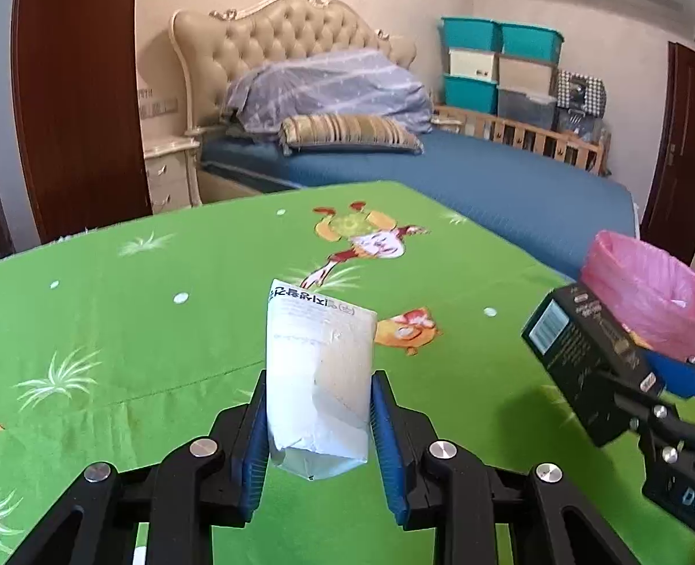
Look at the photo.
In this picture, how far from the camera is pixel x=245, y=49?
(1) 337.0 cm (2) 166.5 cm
(2)
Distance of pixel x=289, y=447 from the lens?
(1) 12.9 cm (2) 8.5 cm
(2)
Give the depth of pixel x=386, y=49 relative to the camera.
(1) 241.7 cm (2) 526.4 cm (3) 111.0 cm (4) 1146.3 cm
(1)
